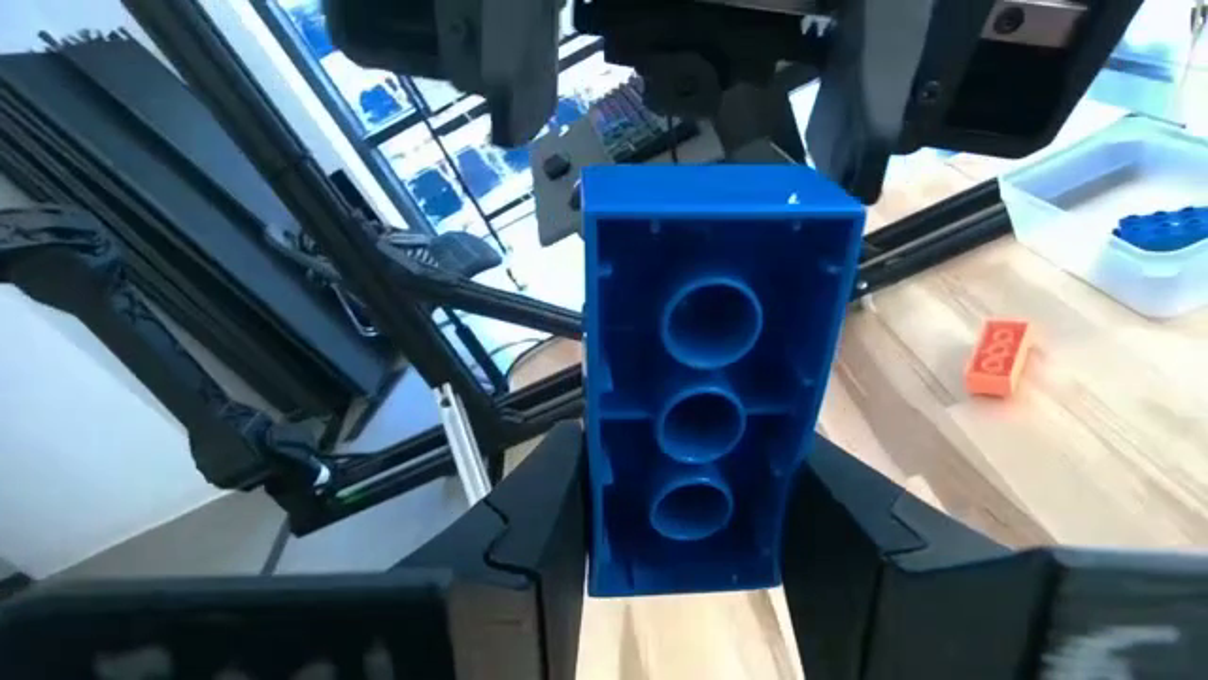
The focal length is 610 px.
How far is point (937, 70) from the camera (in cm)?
14.7
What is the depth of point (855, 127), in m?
0.125
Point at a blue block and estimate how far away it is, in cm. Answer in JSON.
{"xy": [723, 242], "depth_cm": 7.5}
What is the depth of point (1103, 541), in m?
0.361
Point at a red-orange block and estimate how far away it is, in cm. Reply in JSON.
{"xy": [1001, 356], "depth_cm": 46.9}
